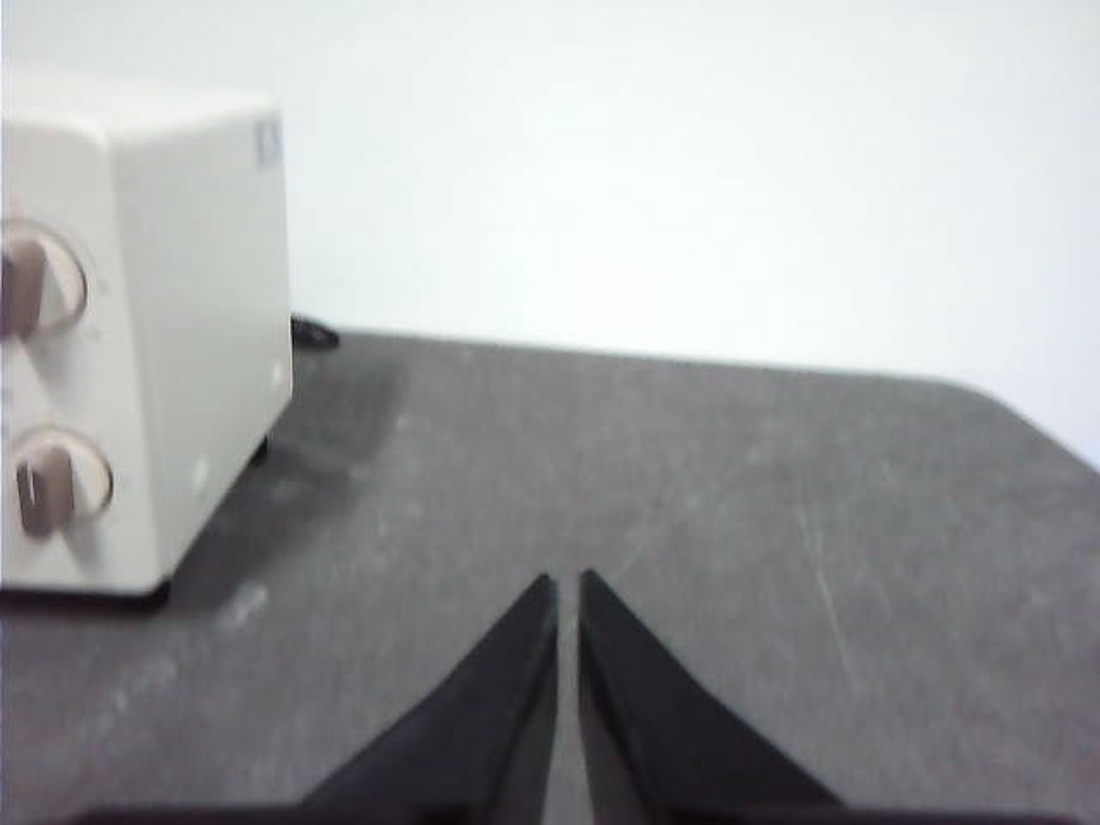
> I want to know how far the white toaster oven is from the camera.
Around 28.1 cm
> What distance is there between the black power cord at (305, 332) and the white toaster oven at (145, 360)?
Around 39.6 cm
